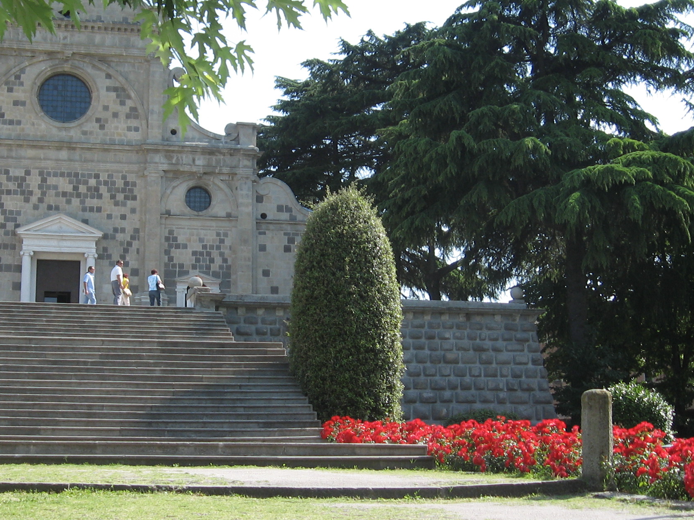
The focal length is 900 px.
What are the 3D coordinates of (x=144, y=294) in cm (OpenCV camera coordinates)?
(-588, 101, 2576)

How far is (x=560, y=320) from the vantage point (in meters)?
27.9

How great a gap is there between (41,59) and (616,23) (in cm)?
1719

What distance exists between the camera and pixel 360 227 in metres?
16.5

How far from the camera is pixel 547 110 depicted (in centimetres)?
2481

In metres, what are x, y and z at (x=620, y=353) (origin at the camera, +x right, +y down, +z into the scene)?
(7.21, 2.50, 24.38)

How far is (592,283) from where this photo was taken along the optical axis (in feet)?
87.3

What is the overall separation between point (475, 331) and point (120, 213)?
1287cm

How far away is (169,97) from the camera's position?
6118 millimetres

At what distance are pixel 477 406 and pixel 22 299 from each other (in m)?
14.3

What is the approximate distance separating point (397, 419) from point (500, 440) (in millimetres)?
4781

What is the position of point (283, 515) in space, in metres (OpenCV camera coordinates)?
(-0.51, 2.08, 7.24)

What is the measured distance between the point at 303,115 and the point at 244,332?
60.7 ft

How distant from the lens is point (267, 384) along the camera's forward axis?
16148mm

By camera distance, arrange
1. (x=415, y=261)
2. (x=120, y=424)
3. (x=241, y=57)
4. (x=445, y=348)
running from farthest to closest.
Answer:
(x=415, y=261) → (x=445, y=348) → (x=120, y=424) → (x=241, y=57)

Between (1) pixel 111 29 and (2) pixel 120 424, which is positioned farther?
(1) pixel 111 29

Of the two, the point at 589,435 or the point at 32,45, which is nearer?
the point at 589,435

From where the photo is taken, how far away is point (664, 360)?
28197 mm

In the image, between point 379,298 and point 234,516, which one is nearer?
point 234,516

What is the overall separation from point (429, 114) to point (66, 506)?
784 inches

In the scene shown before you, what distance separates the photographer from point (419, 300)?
771 inches

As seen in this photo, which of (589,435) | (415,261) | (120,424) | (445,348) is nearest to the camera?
(589,435)

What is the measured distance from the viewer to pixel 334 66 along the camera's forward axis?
37.2m
